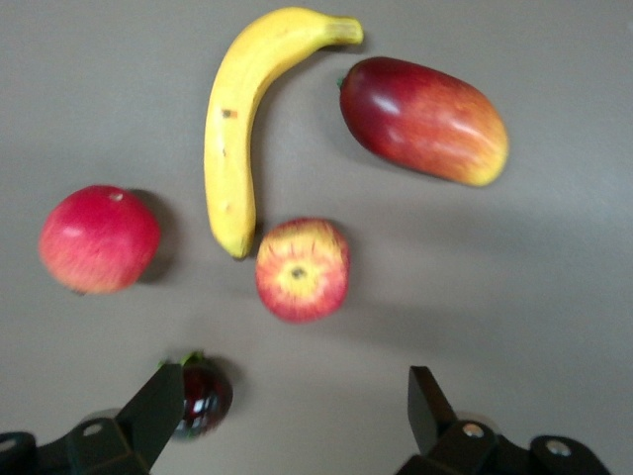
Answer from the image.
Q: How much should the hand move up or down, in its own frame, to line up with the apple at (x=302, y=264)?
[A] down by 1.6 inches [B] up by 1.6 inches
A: [B] up by 1.6 inches
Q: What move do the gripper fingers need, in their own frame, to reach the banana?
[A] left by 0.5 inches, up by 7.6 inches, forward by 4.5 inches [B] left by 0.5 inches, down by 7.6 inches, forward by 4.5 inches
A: [A] left by 0.5 inches, up by 7.6 inches, forward by 4.5 inches
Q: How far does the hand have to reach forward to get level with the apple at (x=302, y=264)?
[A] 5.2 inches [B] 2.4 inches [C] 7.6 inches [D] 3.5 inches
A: [D] 3.5 inches
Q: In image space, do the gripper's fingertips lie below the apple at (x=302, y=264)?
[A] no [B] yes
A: [B] yes
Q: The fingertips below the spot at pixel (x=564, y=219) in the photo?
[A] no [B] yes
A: [B] yes
